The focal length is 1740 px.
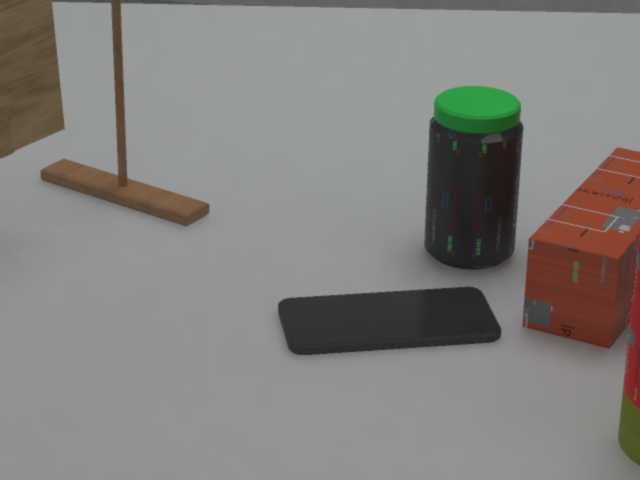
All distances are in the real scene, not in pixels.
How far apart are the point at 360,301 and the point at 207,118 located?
0.40m

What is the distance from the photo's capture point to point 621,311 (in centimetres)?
126.3

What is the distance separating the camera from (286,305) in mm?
1294

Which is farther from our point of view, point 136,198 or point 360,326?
point 136,198

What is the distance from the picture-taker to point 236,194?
1489 mm

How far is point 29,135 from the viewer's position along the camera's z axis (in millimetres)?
1335

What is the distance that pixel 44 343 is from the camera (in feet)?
4.12

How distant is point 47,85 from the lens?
52.72 inches

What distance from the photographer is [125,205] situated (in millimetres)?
1460

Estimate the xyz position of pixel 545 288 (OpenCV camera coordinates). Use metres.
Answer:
(0.164, 0.035, 1.263)

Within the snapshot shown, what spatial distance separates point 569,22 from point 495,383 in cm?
78.4

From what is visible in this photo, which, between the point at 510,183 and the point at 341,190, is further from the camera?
the point at 341,190

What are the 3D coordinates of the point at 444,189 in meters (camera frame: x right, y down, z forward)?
(0.096, -0.039, 1.342)

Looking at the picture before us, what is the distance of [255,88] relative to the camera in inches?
67.43

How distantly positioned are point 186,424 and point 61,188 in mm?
397

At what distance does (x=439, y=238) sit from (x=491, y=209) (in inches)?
1.94

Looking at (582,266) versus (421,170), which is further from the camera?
(421,170)
